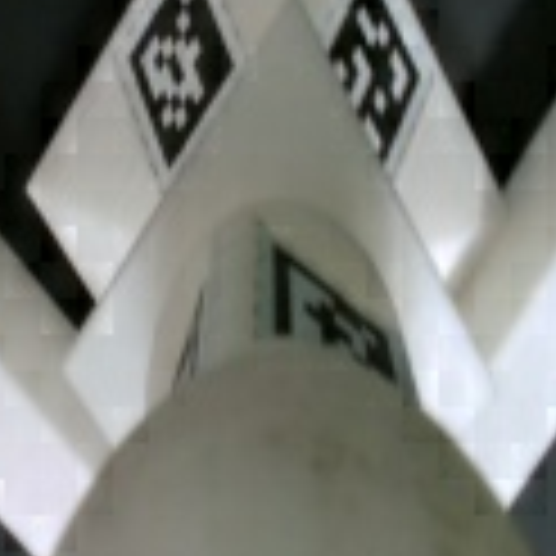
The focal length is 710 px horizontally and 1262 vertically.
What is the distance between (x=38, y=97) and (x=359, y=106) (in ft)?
0.27

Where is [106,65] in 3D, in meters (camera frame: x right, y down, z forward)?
(-0.041, -0.029, 0.169)

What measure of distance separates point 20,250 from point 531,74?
13.6 centimetres

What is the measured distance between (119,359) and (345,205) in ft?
0.15

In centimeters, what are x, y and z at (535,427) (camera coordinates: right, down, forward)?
(6.0, 2.0, 17.2)

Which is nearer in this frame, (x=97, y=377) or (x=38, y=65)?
(x=97, y=377)

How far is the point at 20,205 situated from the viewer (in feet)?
0.61

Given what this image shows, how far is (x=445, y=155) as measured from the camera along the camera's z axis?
173 mm

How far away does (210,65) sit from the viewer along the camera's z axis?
16.1cm

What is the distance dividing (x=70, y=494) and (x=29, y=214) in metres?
0.04

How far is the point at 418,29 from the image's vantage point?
169 millimetres

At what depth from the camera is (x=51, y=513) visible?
0.17 metres

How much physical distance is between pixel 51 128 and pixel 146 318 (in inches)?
2.38

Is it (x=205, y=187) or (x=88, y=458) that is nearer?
(x=205, y=187)

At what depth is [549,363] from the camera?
16.9 cm

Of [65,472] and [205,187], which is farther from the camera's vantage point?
[65,472]

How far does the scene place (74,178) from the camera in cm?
17.4

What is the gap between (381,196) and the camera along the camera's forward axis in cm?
13.7

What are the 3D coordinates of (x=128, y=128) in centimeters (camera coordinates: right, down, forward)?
(-3.6, -2.0, 16.9)

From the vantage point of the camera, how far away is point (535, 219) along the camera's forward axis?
16.7 cm

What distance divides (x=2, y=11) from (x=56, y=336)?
48 millimetres
